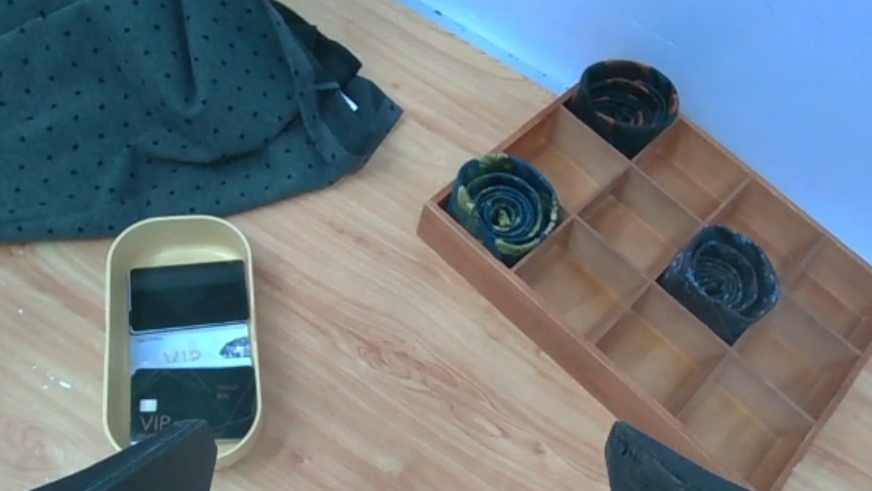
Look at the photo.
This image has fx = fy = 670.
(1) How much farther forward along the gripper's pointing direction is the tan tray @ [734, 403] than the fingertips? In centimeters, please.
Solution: 22.1cm
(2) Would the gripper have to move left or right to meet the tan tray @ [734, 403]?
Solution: right
